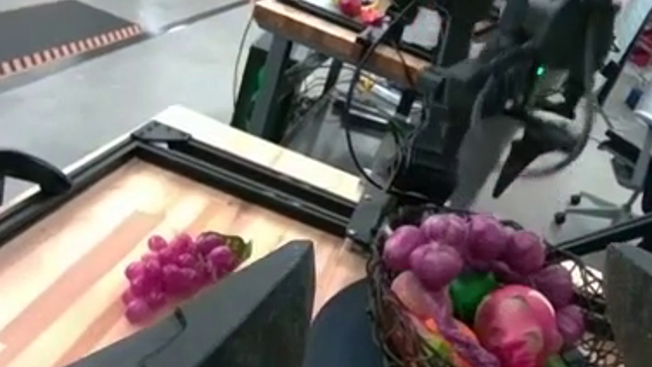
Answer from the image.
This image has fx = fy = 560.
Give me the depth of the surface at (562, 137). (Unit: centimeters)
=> It's roughly 50.7 cm from the lens.
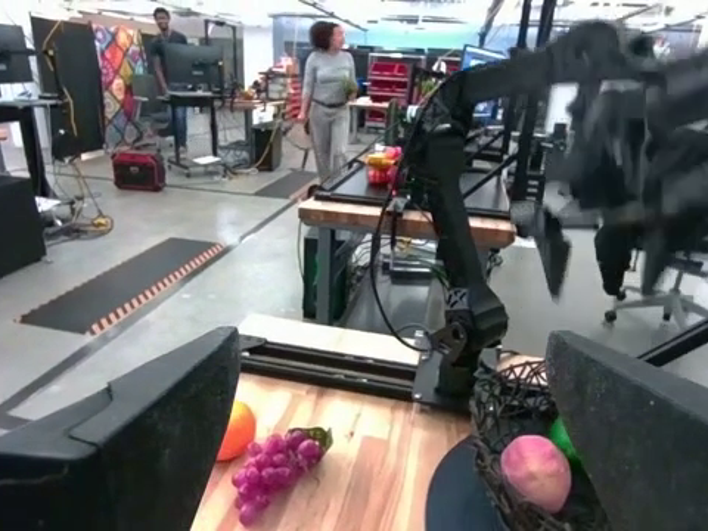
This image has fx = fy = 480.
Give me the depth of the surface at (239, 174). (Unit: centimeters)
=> It's roughly 591.8 cm from the lens.
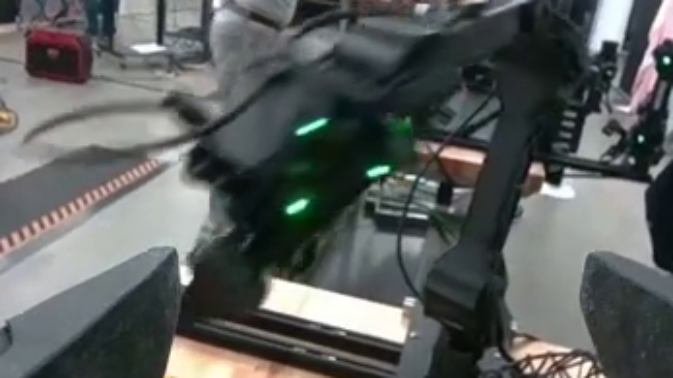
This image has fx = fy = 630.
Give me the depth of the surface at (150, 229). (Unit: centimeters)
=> It's roughly 293.7 cm from the lens.
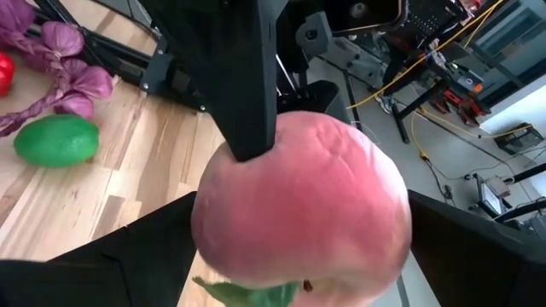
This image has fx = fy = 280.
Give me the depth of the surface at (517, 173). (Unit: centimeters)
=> It's roughly 401.0 cm from the lens.
